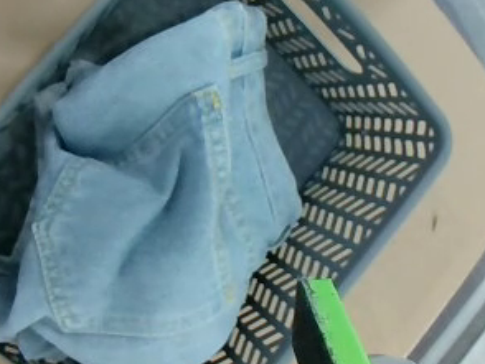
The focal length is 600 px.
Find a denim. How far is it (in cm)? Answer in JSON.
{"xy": [167, 190], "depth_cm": 30.8}
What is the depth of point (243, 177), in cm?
36.0
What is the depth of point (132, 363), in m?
0.321
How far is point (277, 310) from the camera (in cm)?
37.7
